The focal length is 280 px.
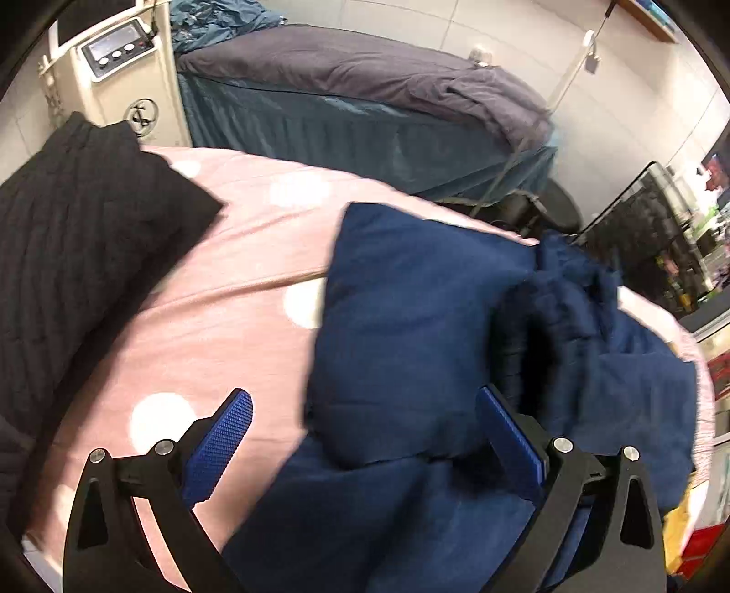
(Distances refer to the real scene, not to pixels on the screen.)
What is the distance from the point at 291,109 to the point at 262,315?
0.90m

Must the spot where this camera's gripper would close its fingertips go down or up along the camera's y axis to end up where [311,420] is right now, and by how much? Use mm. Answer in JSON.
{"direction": "down", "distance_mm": 50}

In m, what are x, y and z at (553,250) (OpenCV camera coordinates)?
(0.250, -0.073, 0.303)

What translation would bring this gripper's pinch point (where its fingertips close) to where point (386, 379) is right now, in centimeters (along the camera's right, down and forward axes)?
(1.5, 1.2, 4.5)

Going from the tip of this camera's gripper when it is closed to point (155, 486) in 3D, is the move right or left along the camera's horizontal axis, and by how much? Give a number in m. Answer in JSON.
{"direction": "left", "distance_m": 0.053}

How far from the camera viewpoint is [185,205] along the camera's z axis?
0.23m

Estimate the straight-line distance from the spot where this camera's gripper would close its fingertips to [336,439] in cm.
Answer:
7.0

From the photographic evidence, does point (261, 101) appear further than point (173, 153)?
Yes

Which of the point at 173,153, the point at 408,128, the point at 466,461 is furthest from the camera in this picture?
the point at 408,128

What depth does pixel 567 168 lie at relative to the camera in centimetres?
98.6

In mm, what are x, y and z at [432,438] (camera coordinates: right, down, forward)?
(44, 84, 161)

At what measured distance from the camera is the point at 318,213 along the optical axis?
0.31 metres

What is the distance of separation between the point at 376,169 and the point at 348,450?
87.9 centimetres

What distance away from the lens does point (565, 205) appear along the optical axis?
88.1 cm

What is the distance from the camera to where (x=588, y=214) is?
1.06m

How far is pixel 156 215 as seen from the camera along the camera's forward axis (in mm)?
188

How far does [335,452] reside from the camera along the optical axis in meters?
0.17

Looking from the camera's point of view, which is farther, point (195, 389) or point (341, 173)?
point (341, 173)

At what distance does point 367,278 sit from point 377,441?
0.12 meters

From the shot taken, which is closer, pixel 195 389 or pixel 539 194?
pixel 195 389

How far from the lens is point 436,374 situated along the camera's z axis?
0.593 ft

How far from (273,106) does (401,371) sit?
3.466ft

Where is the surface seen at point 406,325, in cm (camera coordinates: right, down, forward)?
(3.0, 1.4, 19.6)

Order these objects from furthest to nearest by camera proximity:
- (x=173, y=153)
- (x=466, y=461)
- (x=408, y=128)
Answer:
(x=408, y=128), (x=173, y=153), (x=466, y=461)

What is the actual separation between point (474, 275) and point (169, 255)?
11.31 inches

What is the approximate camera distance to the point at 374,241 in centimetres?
23.0

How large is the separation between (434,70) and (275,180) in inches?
24.74
